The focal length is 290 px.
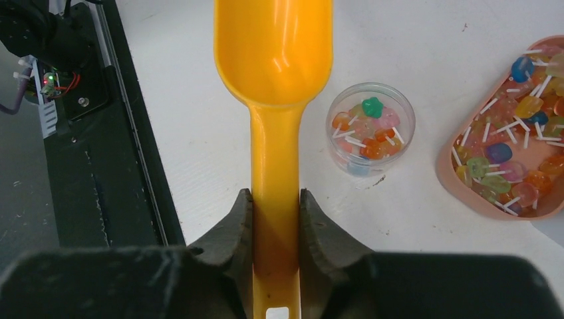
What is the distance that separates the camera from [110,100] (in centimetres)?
41.0

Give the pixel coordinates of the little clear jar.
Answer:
(411,116)

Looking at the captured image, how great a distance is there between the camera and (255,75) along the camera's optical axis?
12.6cm

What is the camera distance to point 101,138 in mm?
396

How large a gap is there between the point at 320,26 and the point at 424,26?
295 millimetres

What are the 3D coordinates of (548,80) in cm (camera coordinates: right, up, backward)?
(24.6, 7.5, -26.3)

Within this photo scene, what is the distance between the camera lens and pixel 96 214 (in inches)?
14.52

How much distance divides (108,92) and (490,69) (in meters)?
0.495

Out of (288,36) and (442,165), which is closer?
(288,36)

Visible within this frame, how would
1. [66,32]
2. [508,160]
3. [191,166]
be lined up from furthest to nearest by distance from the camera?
[66,32]
[191,166]
[508,160]

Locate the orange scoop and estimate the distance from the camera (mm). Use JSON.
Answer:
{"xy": [272, 46], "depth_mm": 129}

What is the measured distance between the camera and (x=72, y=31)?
0.400m

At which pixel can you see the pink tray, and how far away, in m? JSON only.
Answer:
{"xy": [449, 173], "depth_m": 0.273}

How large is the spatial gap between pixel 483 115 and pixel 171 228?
0.366m

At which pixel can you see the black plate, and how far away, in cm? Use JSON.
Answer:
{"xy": [100, 165], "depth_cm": 38.6}

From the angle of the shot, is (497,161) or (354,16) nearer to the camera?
(497,161)

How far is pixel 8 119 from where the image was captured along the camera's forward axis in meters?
0.436

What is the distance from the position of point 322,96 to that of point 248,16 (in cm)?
23.6

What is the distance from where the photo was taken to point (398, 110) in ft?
1.025

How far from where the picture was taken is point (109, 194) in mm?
374

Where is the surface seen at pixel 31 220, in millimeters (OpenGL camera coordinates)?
(-339, -79, -384)
